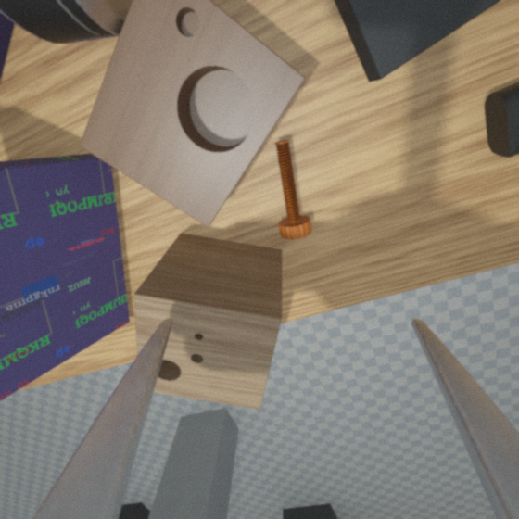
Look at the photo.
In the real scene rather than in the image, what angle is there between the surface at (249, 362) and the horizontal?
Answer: 0°
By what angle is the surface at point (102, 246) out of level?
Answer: 63°
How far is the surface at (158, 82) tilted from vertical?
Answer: 90°
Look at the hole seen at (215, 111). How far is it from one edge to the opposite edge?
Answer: 3 cm
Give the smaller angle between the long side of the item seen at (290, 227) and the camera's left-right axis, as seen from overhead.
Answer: 79°
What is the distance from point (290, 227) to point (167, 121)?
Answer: 8 cm
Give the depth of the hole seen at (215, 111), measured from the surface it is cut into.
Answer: 2 cm
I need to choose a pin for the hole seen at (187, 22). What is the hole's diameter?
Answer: 1 cm
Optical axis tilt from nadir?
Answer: 28°
